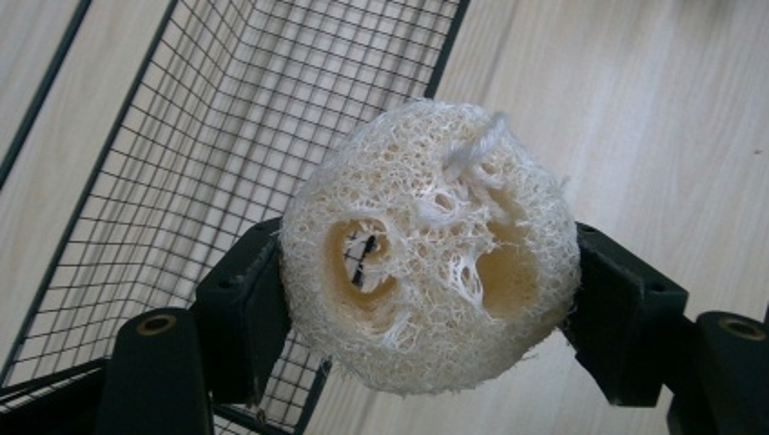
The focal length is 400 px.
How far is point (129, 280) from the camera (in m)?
0.268
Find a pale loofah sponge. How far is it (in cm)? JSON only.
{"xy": [430, 183], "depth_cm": 7.2}
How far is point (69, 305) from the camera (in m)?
0.268
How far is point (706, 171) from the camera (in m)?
0.262
